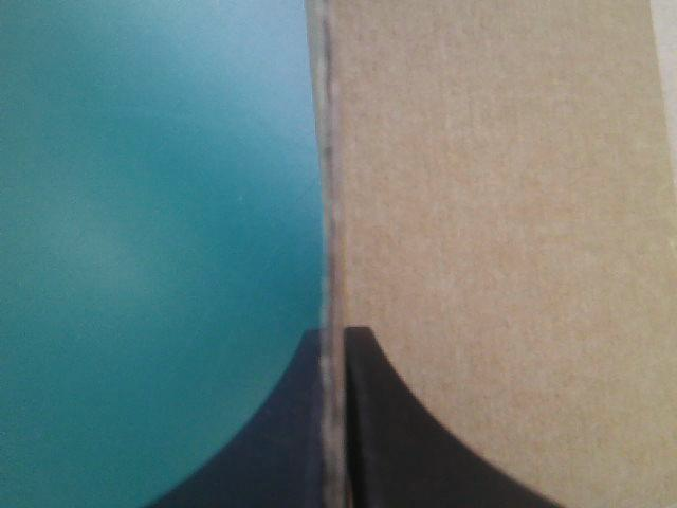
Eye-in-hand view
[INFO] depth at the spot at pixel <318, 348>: 10 centimeters
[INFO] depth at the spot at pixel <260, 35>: 26 centimeters
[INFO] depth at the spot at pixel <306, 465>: 7 centimeters
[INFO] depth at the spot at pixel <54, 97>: 27 centimeters
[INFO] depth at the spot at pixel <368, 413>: 8 centimeters
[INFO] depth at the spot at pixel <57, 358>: 25 centimeters
